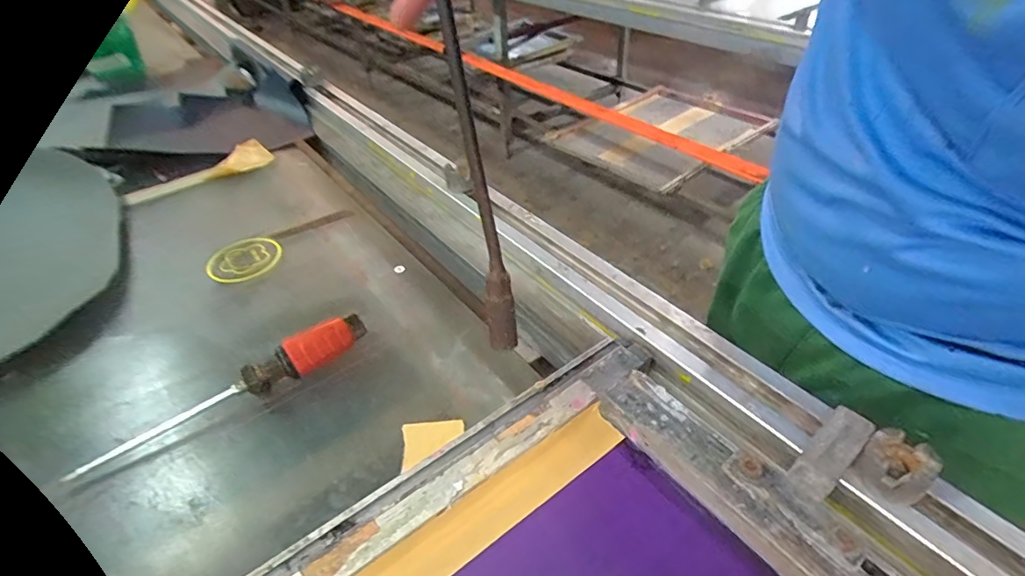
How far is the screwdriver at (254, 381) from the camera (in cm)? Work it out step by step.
Edge pixels: (61, 478), (365, 326)
True size parallel to the image plane ≈ 28.0 cm
Size in the image = √((365 - 61)² + (478 - 326)²) = 340 px
Focal length ≈ 500 px
Distance = focal length × true size / size in the image = 500 × 28.0 / 340 = 41.2 cm
